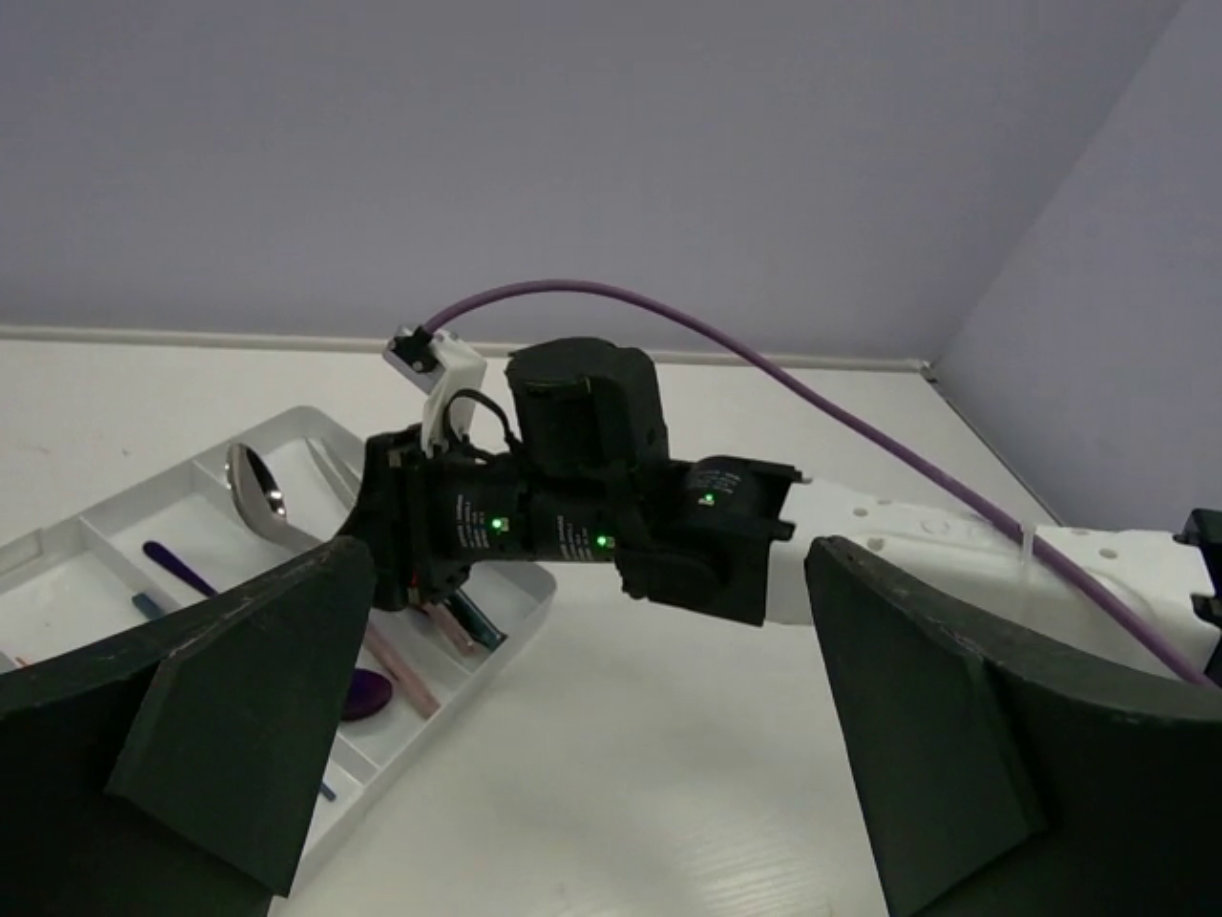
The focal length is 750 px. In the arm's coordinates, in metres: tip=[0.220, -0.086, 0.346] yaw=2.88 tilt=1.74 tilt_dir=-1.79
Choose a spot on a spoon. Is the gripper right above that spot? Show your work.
Spoon: pixel (256, 491)
Where the gripper would land: below the picture
Error right in the picture ≈ -0.153 m
Error up in the picture ≈ 0.236 m
Picture right, in the arm's axes = (cos(yaw), sin(yaw)) = (cos(2.88), sin(2.88)) = (-0.966, 0.259)
Picture up, in the arm's axes = (-sin(yaw), cos(yaw)) = (-0.259, -0.966)
Move = error right · picture right + error up · picture up = -0.153 · (-0.966, 0.259) + 0.236 · (-0.259, -0.966) = (0.087, -0.268) m
Goal = tip + move = (0.220, -0.086) + (0.087, -0.268) = (0.307, -0.354) m
Length of the move = √(0.087² + (-0.268)²) = 0.282 m
Lined up (within 0.02 m)? 0.282 ≥ 0.02, so no
